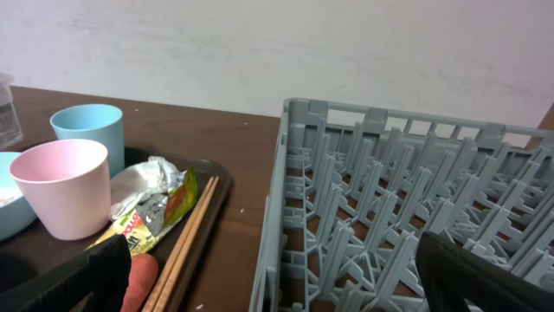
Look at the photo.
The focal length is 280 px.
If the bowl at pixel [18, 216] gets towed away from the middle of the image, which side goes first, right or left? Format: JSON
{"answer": "left"}
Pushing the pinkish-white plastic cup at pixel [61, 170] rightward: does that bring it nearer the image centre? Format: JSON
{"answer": "yes"}
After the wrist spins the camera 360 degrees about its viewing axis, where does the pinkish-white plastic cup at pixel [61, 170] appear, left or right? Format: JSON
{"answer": "left"}
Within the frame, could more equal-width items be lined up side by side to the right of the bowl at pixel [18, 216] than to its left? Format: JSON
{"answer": "yes"}
